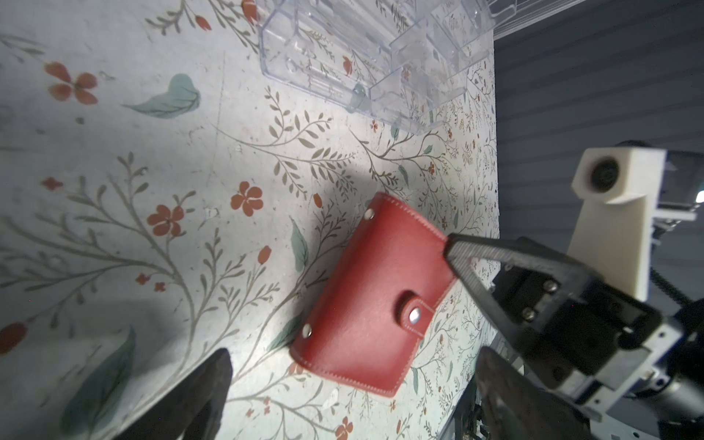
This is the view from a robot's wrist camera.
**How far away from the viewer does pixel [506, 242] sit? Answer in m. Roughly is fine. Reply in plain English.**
About 0.15 m from the camera.

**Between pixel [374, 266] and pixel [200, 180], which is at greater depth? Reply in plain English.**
The more distant is pixel [374, 266].

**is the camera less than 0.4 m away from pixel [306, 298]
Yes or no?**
Yes.

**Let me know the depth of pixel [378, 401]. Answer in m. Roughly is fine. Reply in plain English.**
I'd say 0.21 m.

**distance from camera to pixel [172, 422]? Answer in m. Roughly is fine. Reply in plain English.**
I'd estimate 0.07 m.

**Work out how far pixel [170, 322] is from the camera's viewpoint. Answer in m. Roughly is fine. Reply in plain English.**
About 0.10 m.

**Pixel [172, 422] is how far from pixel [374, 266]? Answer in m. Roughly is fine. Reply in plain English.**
Roughly 0.10 m.

